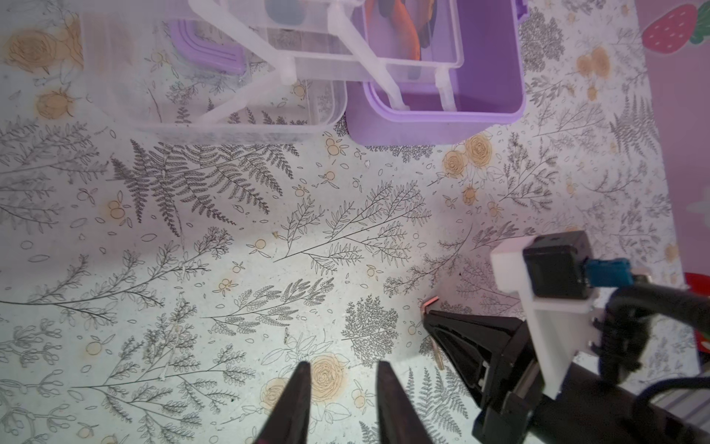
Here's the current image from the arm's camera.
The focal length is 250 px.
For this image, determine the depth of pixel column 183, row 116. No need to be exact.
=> Somewhere near 207 millimeters.
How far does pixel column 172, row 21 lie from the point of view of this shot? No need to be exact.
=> Roughly 207 millimeters from the viewpoint.
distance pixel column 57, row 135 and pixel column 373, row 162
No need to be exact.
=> It's about 252 millimeters.
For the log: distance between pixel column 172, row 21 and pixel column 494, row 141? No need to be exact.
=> 347 millimeters
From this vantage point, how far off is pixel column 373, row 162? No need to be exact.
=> It's about 255 millimeters away.
